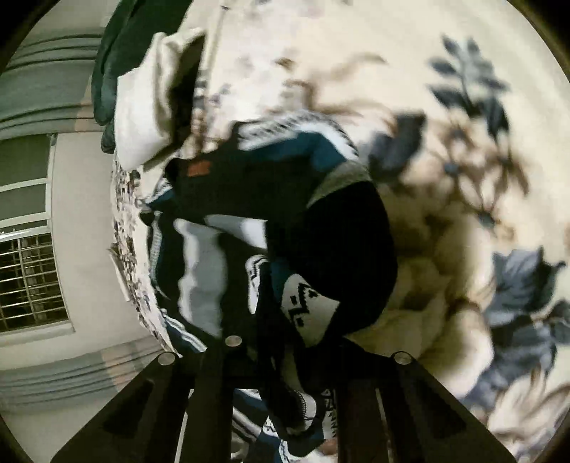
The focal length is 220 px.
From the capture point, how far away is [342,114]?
0.144 metres

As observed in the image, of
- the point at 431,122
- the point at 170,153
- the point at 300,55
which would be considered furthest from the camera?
the point at 170,153

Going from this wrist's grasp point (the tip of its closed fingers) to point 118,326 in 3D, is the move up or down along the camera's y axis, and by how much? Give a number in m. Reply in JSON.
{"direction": "down", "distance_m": 0.629}

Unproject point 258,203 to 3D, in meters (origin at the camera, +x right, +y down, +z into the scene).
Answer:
(-0.021, -0.029, 0.182)

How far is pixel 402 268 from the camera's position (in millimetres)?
132

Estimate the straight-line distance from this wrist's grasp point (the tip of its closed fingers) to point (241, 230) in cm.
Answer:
9.2

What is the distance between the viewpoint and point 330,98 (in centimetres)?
14.7

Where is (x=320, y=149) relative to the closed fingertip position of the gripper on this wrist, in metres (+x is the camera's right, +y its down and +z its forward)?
(0.023, -0.096, 0.009)

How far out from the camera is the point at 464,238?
10.3cm

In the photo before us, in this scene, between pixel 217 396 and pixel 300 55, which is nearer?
pixel 217 396

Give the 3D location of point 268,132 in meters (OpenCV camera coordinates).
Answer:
(-0.013, -0.088, 0.171)

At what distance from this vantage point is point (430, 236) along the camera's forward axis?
118mm

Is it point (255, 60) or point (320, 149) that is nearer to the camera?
point (320, 149)

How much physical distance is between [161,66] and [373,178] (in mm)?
410

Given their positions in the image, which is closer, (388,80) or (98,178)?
(388,80)

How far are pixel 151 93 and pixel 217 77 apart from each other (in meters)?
0.142

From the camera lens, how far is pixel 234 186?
20.5cm

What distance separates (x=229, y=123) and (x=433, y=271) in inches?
9.77

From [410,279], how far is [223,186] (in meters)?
0.189

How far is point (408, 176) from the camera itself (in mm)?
122

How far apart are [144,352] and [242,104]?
1.882 metres

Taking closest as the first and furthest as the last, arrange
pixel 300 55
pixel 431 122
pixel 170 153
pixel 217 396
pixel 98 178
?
1. pixel 217 396
2. pixel 431 122
3. pixel 300 55
4. pixel 170 153
5. pixel 98 178

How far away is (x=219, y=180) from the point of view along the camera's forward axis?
222mm

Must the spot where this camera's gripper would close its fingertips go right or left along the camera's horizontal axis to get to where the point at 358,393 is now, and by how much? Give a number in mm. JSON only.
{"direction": "right", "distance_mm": 22}

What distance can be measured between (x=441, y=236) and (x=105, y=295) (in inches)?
69.95

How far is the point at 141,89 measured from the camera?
0.925 ft

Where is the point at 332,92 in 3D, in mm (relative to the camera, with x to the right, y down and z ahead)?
(38, -116, 145)
